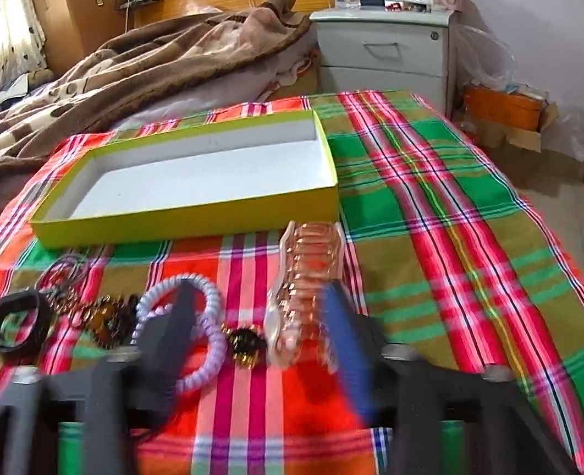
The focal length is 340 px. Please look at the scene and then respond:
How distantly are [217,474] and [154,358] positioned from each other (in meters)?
0.10

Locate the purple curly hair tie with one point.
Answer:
[216,351]

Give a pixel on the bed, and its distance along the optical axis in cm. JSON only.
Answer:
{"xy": [481, 252], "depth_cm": 21.3}

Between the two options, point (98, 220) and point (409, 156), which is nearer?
point (98, 220)

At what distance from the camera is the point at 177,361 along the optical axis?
8.2cm

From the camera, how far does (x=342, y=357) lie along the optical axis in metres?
0.09

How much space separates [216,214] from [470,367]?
7.63 inches

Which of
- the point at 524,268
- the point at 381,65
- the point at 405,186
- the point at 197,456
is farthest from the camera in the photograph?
the point at 381,65

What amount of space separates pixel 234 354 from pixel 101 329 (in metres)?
0.09

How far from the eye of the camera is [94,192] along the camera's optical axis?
0.33 meters

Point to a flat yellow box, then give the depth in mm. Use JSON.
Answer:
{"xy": [184, 219], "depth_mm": 241}

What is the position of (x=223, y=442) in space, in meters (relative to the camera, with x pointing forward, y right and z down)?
(0.140, -0.030, 0.100)

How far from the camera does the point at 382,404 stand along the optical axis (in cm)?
6.7

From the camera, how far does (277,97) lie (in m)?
0.86

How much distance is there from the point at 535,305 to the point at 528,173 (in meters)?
1.18

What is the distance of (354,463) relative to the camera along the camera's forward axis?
0.13m

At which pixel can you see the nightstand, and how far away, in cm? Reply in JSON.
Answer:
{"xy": [387, 54], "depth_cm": 79.4}

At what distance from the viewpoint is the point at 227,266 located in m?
0.23

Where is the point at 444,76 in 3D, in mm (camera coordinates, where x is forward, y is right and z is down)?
(760, 415, -409)

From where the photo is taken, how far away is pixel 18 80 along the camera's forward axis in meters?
1.61

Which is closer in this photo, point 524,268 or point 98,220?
point 524,268
